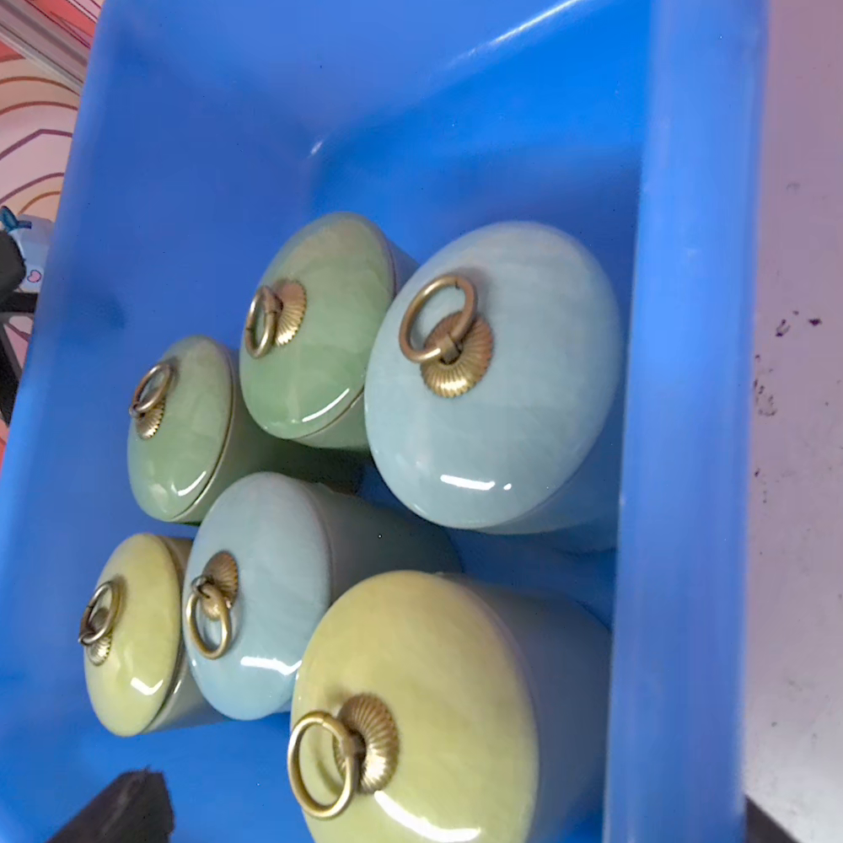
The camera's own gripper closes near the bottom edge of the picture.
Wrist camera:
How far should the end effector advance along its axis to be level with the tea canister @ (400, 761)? about 29 millimeters
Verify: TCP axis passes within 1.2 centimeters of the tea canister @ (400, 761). no
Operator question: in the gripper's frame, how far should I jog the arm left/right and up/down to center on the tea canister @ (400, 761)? left: 9 millimeters and down: 25 millimeters
